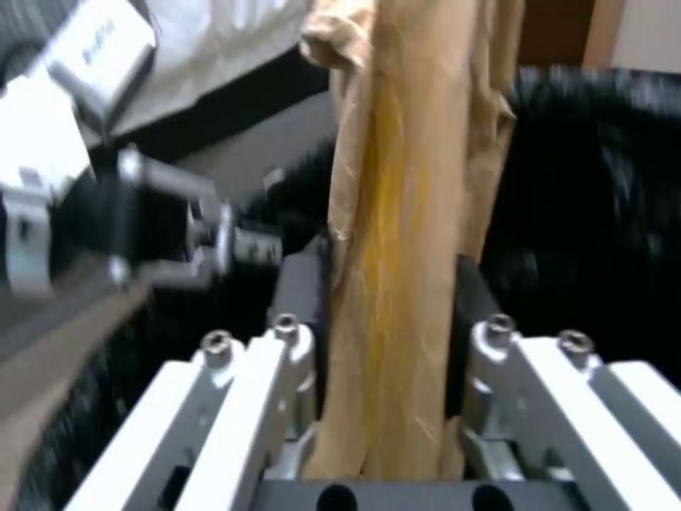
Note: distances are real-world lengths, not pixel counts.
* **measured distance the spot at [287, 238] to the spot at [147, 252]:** 74mm
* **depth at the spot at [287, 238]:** 205mm
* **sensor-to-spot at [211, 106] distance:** 726mm
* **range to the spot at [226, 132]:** 785mm
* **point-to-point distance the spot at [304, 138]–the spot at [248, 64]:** 223mm
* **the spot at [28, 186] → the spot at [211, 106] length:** 640mm
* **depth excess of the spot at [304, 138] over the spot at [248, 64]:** 188mm
